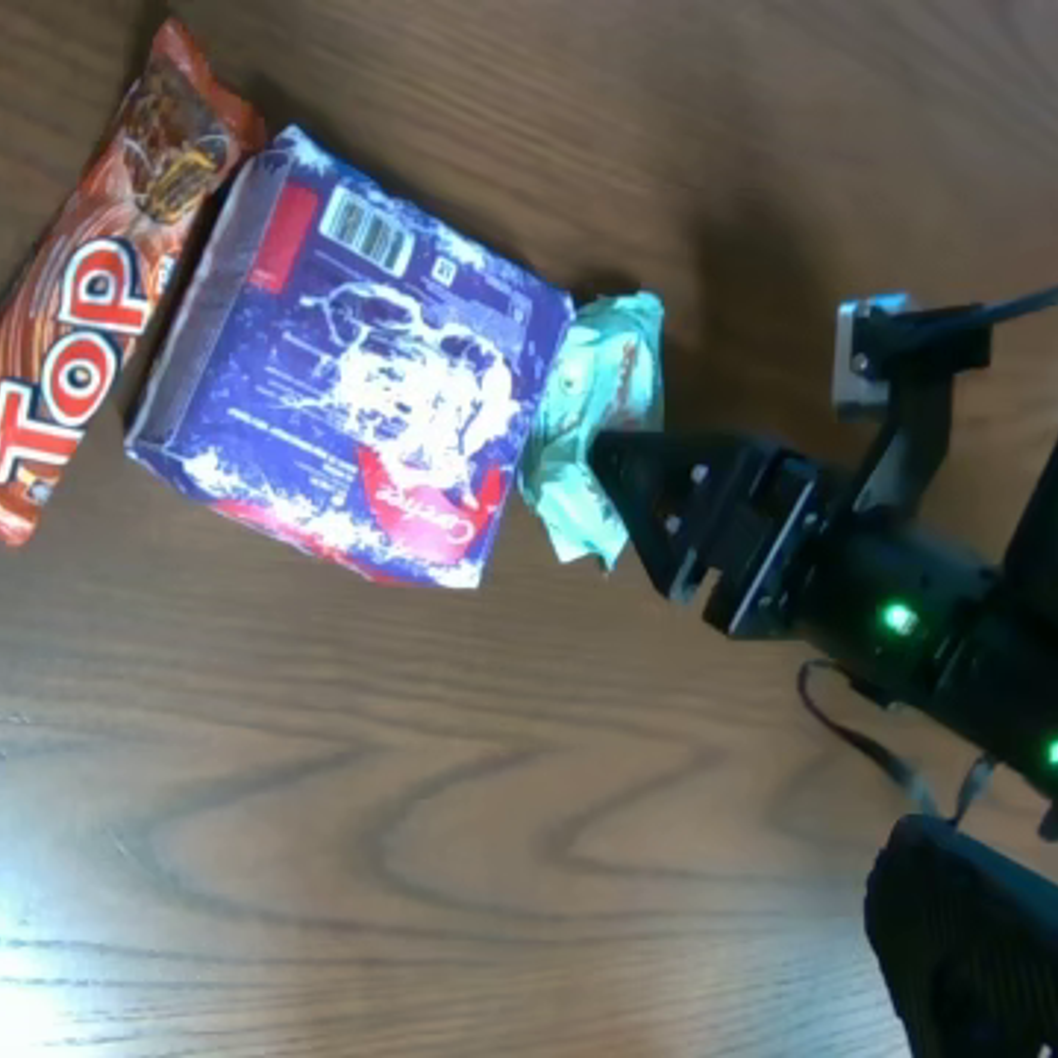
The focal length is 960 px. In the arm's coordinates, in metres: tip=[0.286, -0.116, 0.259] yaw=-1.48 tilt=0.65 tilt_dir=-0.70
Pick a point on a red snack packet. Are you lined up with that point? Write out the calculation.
Red snack packet: pixel (4, 427)
Going straight down, the gripper lands at: (40, 614)
Offset right in the picture ≈ -0.014 m
Offset up in the picture ≈ 0.063 m
Picture right, in the arm's axes = (cos(yaw), sin(yaw)) = (cos(-1.48), sin(-1.48)) = (0.091, -0.996)
Picture up, in the arm's axes = (-sin(yaw), cos(yaw)) = (0.996, 0.091)
Move = offset right × picture right + offset up × picture up = -0.014 × (0.091, -0.996) + 0.063 × (0.996, 0.091) = (0.061, 0.020) m
New position = tip + move = (0.286, -0.116) + (0.061, 0.020) = (0.347, -0.096) m
Distance to move = √(0.061² + 0.020²) = 0.064 m
Lined up (within 0.02 m)? 0.064 ≥ 0.02, so no
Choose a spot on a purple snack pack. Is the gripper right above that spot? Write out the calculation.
Purple snack pack: pixel (351, 371)
Going straight down, the gripper lands at: (40, 614)
Offset right in the picture ≈ 0.088 m
Offset up in the picture ≈ 0.083 m
Picture right, in the arm's axes = (cos(yaw), sin(yaw)) = (cos(-1.48), sin(-1.48)) = (0.091, -0.996)
Picture up, in the arm's axes = (-sin(yaw), cos(yaw)) = (0.996, 0.091)
Move = offset right × picture right + offset up × picture up = 0.088 × (0.091, -0.996) + 0.083 × (0.996, 0.091) = (0.091, -0.080) m
New position = tip + move = (0.286, -0.116) + (0.091, -0.080) = (0.377, -0.196) m
Distance to move = √(0.091² + (-0.080)²) = 0.121 m
Lined up (within 0.02 m)? 0.121 ≥ 0.02, so no
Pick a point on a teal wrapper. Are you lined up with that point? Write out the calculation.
Teal wrapper: pixel (603, 377)
Going straight down, the gripper lands at: (40, 614)
Offset right in the picture ≈ 0.208 m
Offset up in the picture ≈ 0.093 m
Picture right, in the arm's axes = (cos(yaw), sin(yaw)) = (cos(-1.48), sin(-1.48)) = (0.091, -0.996)
Picture up, in the arm's axes = (-sin(yaw), cos(yaw)) = (0.996, 0.091)
Move = offset right × picture right + offset up × picture up = 0.208 × (0.091, -0.996) + 0.093 × (0.996, 0.091) = (0.112, -0.199) m
New position = tip + move = (0.286, -0.116) + (0.112, -0.199) = (0.398, -0.315) m
Distance to move = √(0.112² + (-0.199)²) = 0.228 m
Lined up (within 0.02 m)? 0.228 ≥ 0.02, so no
